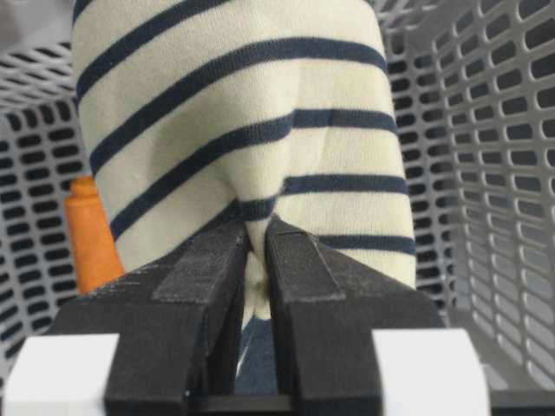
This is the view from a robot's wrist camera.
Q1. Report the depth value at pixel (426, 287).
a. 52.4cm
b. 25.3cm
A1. a

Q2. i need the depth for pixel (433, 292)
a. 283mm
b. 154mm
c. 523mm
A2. c

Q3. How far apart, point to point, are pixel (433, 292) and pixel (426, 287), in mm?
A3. 8mm

